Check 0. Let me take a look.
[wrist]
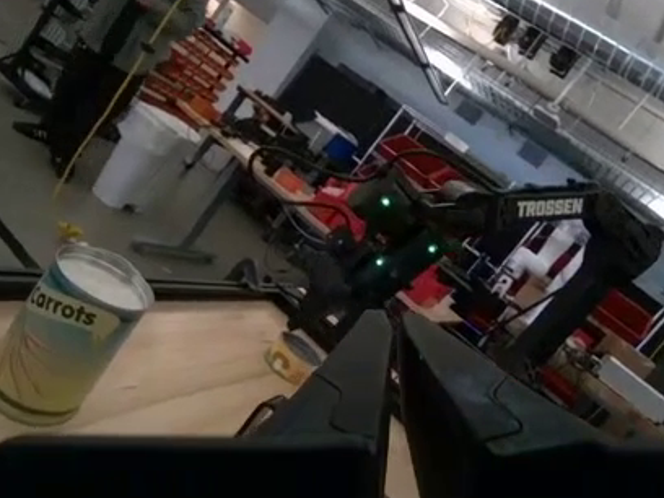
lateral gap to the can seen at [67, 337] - Left 18.5 centimetres.
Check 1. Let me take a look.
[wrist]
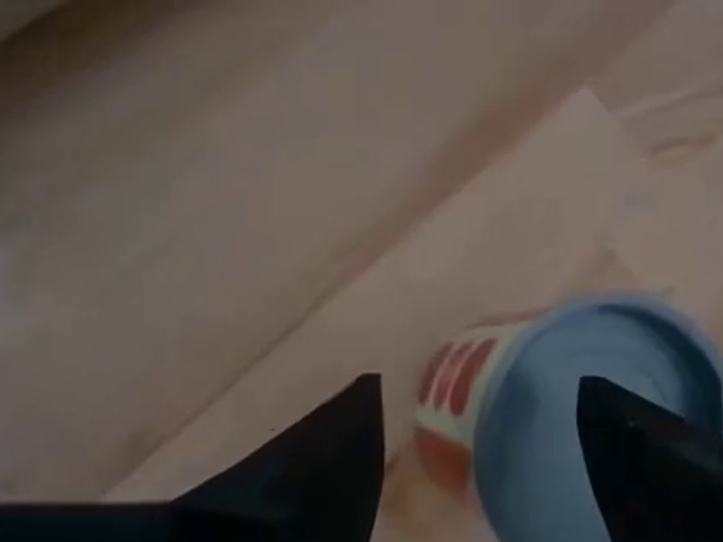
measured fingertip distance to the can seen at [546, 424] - 1.5 centimetres.
